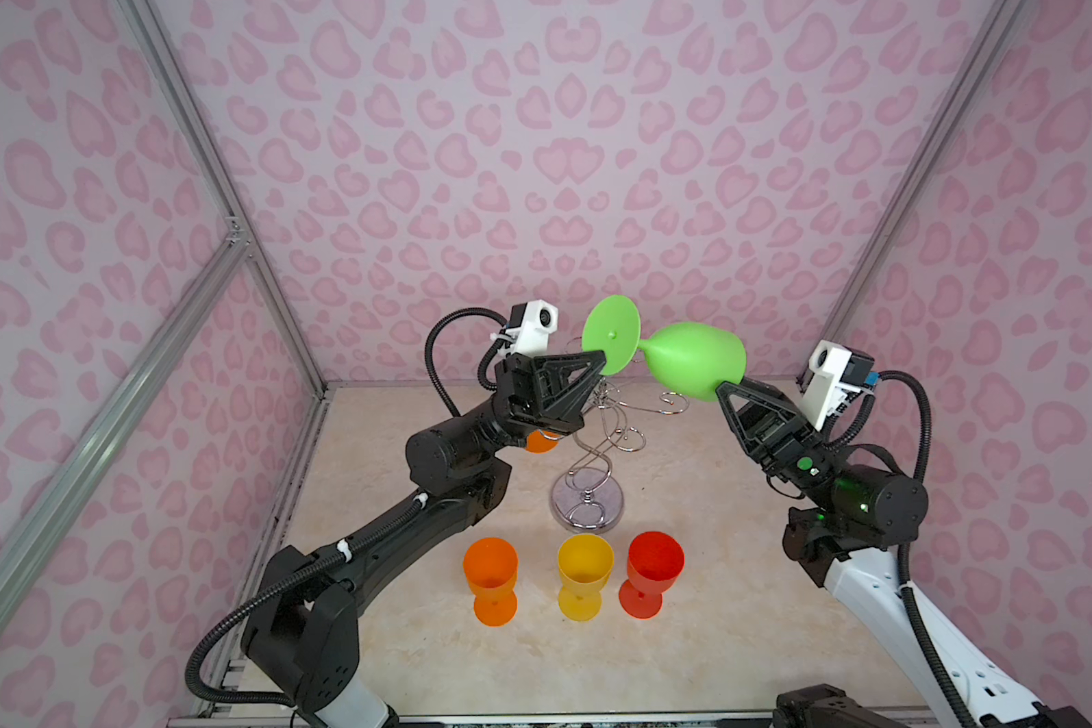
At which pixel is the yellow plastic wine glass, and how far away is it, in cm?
(585, 565), 83.0 cm
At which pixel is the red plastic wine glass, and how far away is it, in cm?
(655, 559), 79.1 cm
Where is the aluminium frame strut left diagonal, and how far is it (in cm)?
(19, 556), 52.5 cm
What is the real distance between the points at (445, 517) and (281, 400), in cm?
75.3
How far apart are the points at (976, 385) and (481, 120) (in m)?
0.90
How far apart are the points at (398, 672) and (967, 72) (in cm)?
126.6
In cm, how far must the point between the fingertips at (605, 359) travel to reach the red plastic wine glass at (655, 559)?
42.2
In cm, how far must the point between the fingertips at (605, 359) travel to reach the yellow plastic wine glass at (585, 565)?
44.8
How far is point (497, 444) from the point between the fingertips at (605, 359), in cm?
15.9
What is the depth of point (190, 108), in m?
0.78
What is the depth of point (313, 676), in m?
0.43
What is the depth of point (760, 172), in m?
0.90
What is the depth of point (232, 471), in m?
0.96
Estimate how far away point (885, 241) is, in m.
0.96
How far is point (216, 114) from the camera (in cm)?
81.7
